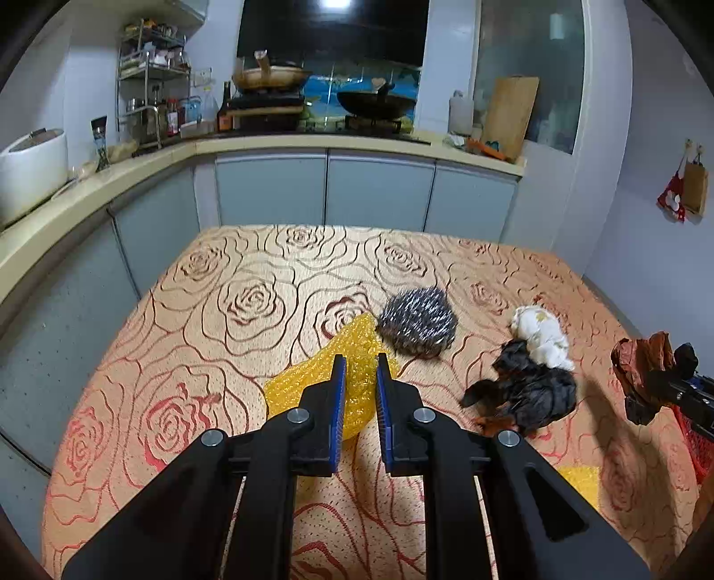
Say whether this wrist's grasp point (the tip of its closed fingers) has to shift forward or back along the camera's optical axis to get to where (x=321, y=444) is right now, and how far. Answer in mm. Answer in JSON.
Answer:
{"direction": "back", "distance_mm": 63}

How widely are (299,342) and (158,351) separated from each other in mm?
130

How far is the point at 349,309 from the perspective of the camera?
0.26 metres

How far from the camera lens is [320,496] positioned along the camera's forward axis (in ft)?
0.41

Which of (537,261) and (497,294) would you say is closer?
(497,294)

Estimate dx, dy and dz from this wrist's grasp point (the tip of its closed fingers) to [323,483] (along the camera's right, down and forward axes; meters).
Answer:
(-0.019, 0.075, 0.003)

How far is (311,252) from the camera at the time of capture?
343mm

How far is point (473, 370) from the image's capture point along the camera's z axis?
21.2 cm

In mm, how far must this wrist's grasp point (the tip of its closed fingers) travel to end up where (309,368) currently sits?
24

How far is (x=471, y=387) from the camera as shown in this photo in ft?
0.59

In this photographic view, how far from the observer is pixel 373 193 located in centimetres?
86.3

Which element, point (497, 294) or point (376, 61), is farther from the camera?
point (376, 61)

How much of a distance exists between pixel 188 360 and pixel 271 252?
183 mm

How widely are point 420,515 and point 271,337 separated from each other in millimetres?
177

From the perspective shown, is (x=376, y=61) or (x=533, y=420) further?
(x=376, y=61)

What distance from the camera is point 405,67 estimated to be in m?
0.99

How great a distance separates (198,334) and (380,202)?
0.79 m

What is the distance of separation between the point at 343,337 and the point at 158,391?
156 millimetres

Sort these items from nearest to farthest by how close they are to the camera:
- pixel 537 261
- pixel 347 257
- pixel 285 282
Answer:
1. pixel 285 282
2. pixel 347 257
3. pixel 537 261

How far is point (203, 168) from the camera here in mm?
711

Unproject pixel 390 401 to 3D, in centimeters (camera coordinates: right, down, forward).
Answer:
(1.1, 3.5, 8.6)

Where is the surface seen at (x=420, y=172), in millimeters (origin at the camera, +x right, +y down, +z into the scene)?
(211, -413, 835)

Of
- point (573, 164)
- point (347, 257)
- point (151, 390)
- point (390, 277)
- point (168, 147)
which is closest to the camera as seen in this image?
point (151, 390)

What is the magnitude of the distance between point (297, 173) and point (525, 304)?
738 mm

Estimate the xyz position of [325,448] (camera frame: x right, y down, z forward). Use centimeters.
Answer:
(-0.8, 4.1, 6.6)

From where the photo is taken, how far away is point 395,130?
97.6cm

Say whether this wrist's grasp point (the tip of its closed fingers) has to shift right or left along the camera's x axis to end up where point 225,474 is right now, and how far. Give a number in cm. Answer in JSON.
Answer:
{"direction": "left", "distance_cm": 3.5}
